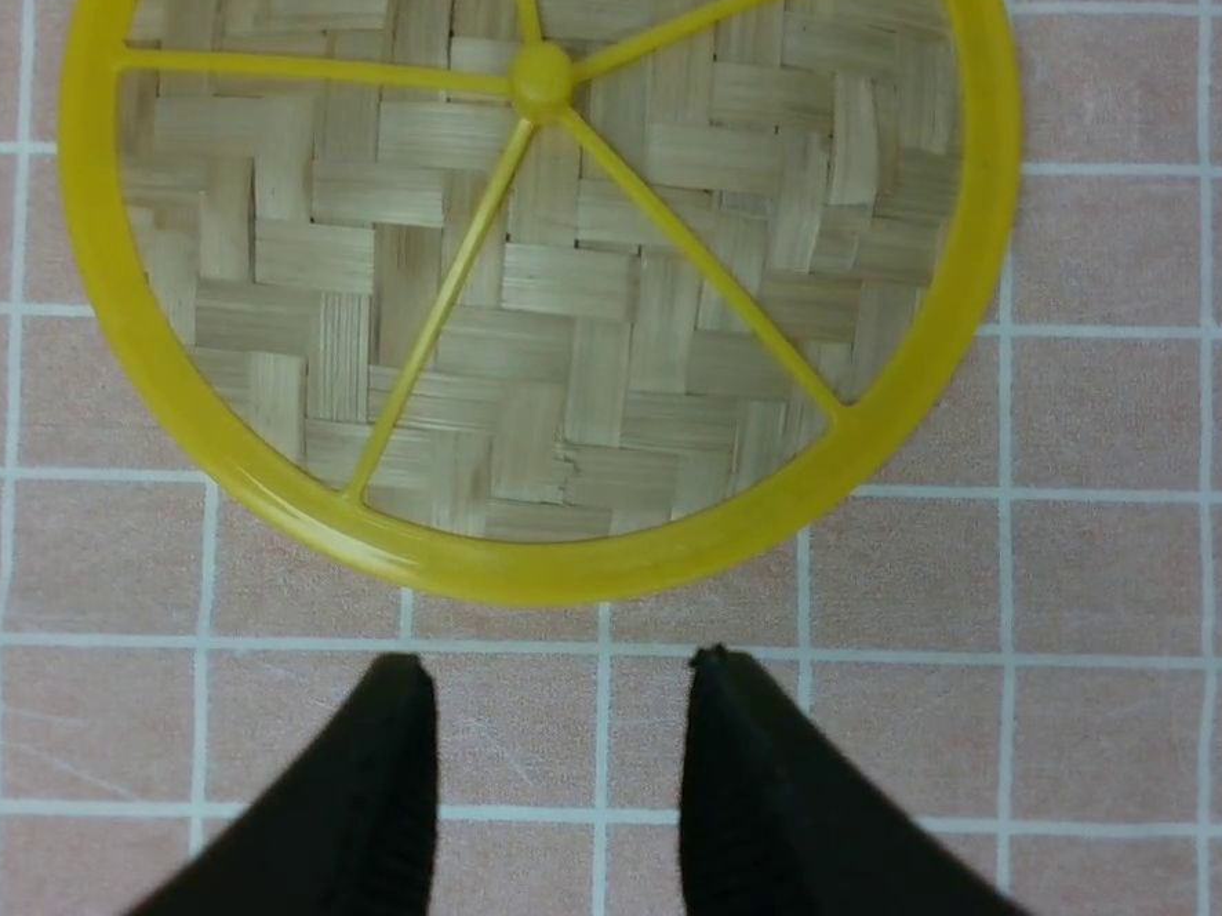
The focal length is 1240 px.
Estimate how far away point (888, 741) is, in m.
0.294
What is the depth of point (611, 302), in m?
0.270
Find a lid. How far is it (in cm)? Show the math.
Pixel: (545, 269)
Edge pixels: (82, 262), (999, 262)
Span in pixels = 999 - 82 = 917 px
True span ≈ 20.7 cm
Distance = focal length * true span / span in pixels = 1240 * 20.7 / 917 = 28.0 cm
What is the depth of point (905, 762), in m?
0.294
